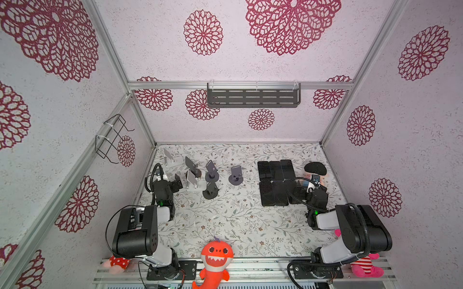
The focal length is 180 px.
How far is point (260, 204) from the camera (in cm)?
95.0
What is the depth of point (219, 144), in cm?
125.2
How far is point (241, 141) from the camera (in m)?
1.278
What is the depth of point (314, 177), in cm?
80.5
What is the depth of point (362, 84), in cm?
92.2
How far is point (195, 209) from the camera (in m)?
0.937
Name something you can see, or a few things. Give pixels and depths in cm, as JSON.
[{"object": "white front middle stand", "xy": [191, 178], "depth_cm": 98.2}, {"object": "front middle blue phone", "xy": [276, 167], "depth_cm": 109.7}, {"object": "purple back middle stand", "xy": [236, 178], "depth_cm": 100.4}, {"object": "black front left stand", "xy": [212, 191], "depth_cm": 95.2}]
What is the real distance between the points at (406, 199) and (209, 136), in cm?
105.0
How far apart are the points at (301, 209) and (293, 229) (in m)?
0.114
